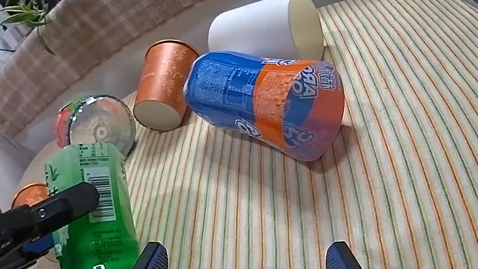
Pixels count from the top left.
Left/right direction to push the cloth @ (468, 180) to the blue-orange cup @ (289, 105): left.
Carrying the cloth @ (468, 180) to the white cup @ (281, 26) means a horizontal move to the left in the frame.
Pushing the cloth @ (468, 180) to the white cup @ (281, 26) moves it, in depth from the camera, farther
